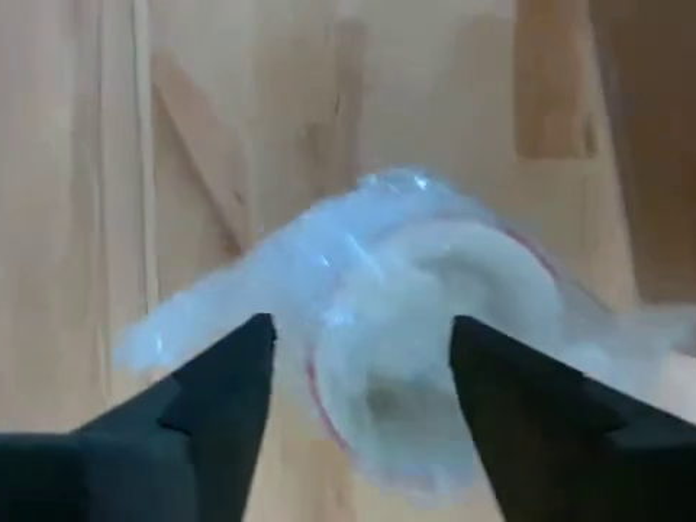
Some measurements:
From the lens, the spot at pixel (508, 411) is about 3.2 in away.
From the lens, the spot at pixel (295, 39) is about 8.5 in away.
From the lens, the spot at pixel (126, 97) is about 8.2 in away.
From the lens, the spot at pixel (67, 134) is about 8.1 in away.
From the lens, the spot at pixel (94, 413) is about 8.7 in away.
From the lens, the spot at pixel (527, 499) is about 3.0 in away.
